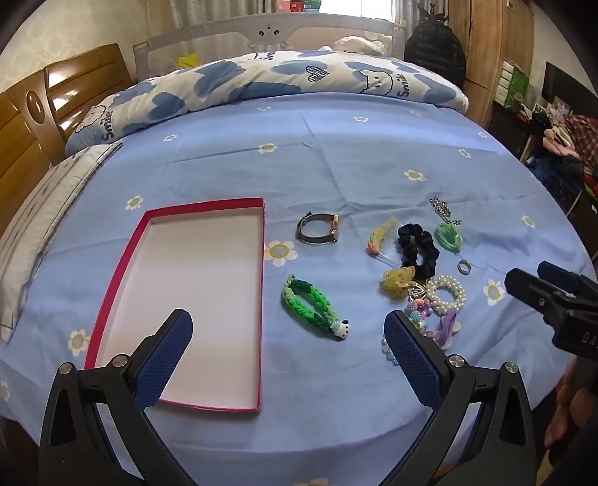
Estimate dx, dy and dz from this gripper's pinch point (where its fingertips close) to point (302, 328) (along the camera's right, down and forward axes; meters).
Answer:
(0.015, 0.053, 0.104)

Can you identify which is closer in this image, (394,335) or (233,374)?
(394,335)

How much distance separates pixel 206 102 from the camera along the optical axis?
72.9cm

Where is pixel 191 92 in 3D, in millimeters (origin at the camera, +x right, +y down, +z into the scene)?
(-371, -586, 681)

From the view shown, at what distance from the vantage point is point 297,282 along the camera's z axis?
260 mm

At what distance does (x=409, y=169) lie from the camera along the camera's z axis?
43.6 cm

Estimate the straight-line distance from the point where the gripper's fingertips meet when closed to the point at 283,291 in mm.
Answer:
126

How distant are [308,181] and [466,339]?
356mm

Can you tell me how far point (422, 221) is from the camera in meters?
0.34

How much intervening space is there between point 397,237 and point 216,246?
0.27 m

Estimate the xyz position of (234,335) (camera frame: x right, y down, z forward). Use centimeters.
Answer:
(-5.8, 9.6, 23.0)

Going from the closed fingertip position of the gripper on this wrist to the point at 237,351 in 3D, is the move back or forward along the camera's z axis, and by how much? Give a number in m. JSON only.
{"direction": "forward", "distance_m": 0.086}

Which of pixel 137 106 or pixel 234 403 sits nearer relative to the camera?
pixel 234 403

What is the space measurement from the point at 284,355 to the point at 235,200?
9.36 inches

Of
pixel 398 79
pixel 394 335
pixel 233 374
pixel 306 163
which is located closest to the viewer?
pixel 394 335

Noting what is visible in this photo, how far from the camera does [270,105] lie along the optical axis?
0.71 metres

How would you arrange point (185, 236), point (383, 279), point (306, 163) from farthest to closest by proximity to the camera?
1. point (306, 163)
2. point (185, 236)
3. point (383, 279)

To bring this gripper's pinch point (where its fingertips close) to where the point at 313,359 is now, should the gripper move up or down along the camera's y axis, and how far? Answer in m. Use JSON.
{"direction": "down", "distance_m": 0.079}

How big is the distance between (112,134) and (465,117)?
1586 millimetres

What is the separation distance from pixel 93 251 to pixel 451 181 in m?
0.76

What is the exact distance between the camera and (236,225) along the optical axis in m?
0.34

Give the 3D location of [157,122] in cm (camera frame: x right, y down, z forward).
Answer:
(-52.0, -49.1, 71.7)

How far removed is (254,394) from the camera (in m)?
0.19

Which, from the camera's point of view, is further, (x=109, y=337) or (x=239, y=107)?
(x=239, y=107)

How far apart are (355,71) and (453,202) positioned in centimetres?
73.9

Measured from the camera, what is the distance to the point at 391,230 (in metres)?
0.32

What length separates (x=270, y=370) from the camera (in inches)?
8.04
